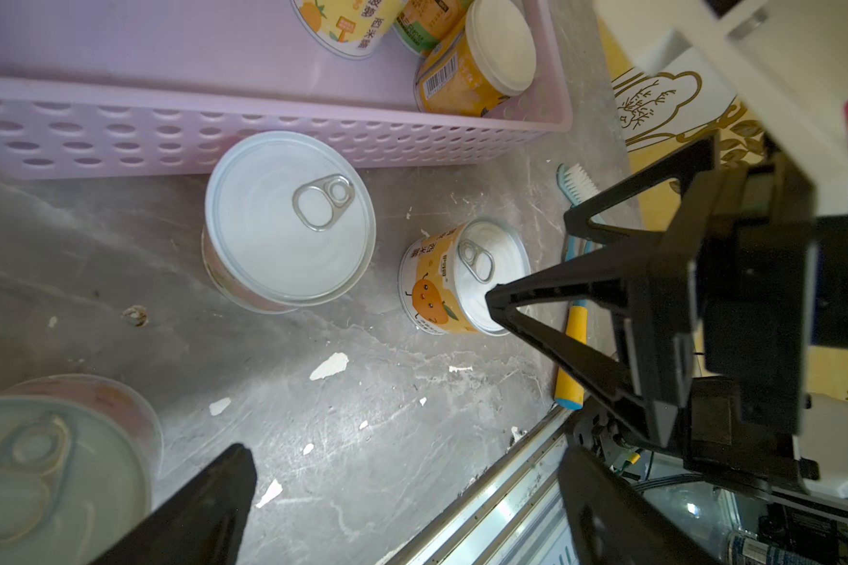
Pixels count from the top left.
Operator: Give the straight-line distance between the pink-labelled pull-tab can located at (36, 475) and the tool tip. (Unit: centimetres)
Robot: 10.8 cm
